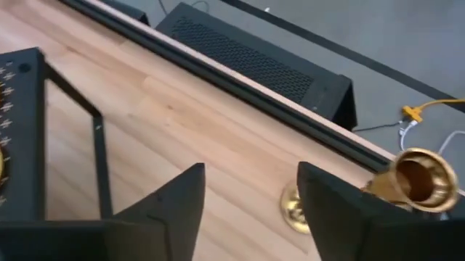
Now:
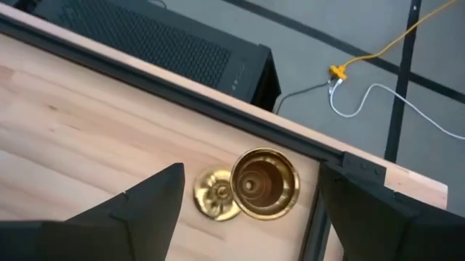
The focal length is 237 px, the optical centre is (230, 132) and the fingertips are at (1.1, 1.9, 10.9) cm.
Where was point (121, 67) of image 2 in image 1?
[233, 81]
